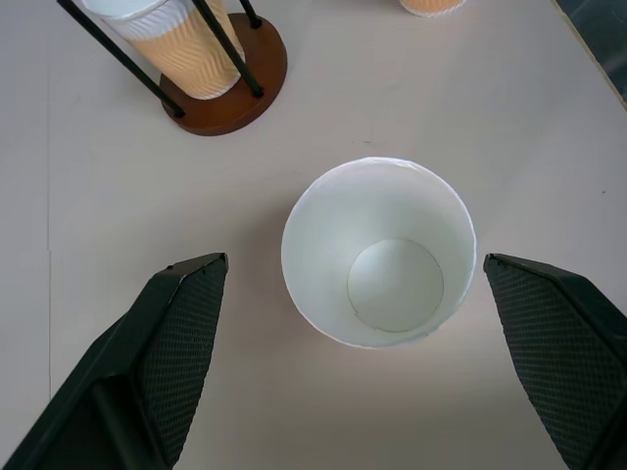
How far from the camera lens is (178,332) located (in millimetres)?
71

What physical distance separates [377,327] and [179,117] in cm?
20.9

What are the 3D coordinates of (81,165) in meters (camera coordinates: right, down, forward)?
(-0.196, -0.060, 0.321)

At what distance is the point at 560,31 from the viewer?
242mm

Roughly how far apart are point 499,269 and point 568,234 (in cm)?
15.0

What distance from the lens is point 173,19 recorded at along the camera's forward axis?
208 mm

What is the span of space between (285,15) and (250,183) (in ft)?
0.469

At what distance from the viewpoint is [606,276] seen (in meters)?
0.203

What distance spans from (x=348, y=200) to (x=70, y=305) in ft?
0.797

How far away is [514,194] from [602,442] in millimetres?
187

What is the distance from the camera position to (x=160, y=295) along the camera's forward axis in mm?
71

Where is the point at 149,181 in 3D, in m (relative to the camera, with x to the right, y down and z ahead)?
(-0.128, -0.043, 0.297)

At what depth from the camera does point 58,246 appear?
1.008ft

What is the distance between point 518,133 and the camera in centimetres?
23.4

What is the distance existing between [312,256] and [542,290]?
109mm

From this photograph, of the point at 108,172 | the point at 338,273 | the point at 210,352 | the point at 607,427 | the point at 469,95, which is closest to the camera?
the point at 607,427

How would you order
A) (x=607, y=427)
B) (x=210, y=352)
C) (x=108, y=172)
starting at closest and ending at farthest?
1. (x=607, y=427)
2. (x=210, y=352)
3. (x=108, y=172)

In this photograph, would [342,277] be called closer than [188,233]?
Yes

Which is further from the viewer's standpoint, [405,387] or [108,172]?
[108,172]

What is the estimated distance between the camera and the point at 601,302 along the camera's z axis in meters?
0.069

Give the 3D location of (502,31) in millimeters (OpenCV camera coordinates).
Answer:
(124, -136, 252)

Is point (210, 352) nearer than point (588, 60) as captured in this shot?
Yes

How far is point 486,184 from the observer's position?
0.757 ft
